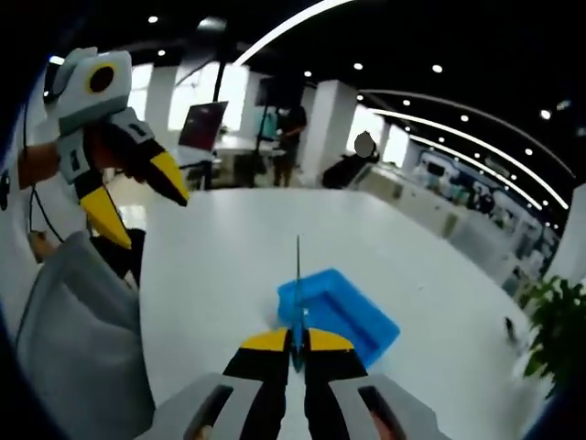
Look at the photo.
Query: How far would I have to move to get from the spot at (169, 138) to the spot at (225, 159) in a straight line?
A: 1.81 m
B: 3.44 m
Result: A
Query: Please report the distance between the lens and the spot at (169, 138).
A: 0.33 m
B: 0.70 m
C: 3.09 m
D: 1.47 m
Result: C
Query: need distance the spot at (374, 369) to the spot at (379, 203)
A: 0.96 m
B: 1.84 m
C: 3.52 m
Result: A
